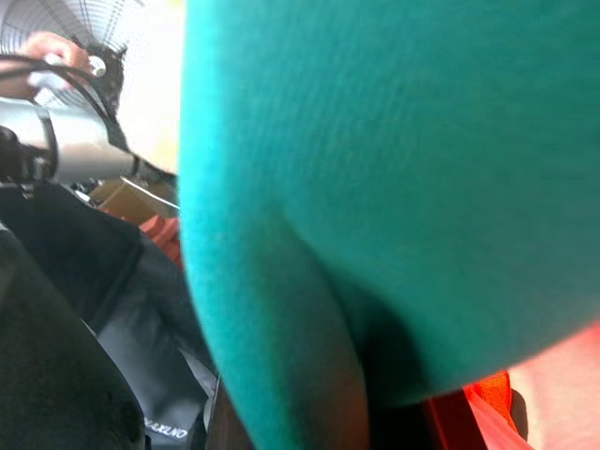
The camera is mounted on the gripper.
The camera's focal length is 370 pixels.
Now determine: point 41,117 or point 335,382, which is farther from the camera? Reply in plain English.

My answer is point 41,117.

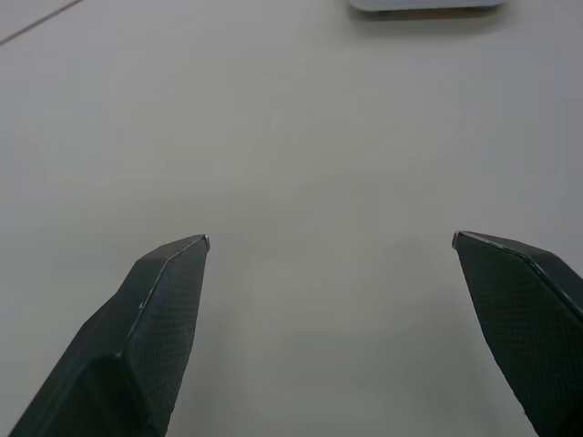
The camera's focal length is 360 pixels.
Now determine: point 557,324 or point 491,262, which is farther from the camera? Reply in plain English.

My answer is point 491,262.

